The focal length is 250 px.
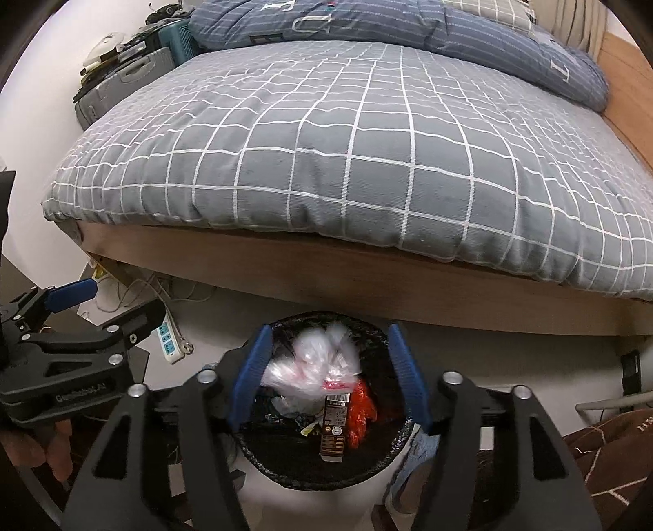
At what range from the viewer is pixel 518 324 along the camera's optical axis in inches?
12.67

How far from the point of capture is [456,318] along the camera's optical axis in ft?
1.111

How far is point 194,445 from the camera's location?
4.7cm

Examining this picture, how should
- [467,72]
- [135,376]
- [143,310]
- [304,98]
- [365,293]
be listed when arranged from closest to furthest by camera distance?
[143,310], [304,98], [365,293], [467,72], [135,376]

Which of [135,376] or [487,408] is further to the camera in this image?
[135,376]

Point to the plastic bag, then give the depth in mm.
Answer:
[314, 363], 393 mm

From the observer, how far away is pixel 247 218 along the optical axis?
0.684 feet

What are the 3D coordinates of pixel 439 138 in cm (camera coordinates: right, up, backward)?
(8.9, 10.7, -17.8)

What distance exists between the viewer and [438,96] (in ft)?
0.855

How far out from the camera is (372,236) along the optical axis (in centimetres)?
20.1

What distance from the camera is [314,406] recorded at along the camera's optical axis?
43.4cm

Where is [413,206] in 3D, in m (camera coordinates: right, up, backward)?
(0.061, 0.046, -0.181)

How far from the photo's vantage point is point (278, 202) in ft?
0.649

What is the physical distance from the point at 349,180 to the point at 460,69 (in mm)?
620

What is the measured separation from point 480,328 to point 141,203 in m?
0.517

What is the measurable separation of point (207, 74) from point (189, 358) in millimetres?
747

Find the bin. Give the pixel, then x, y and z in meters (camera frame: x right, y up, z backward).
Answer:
(318, 470), at (-0.023, -0.317, -0.296)

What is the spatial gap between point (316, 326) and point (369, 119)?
0.311 m

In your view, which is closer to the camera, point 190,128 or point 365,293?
point 190,128
